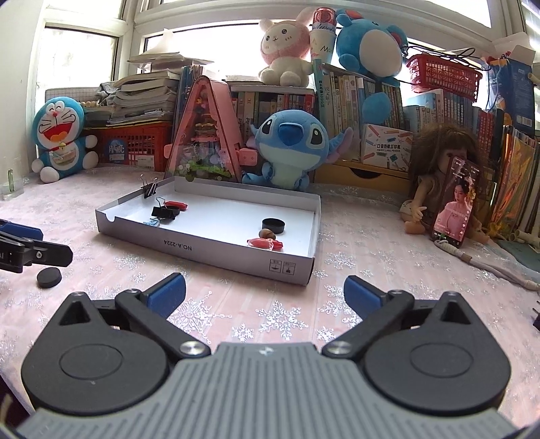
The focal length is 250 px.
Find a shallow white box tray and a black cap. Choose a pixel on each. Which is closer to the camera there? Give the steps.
Shallow white box tray: pixel (216, 248), depth: about 26.6 cm
Black cap: pixel (273, 226), depth: about 36.9 cm
Comparison: 26.6 < 36.9
Answer: shallow white box tray
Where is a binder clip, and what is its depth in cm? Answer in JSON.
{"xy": [148, 190], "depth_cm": 42.1}
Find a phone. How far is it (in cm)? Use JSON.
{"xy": [453, 203], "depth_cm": 37.8}
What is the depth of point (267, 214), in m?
0.430
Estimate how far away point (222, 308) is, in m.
0.219
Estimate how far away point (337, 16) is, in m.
0.508
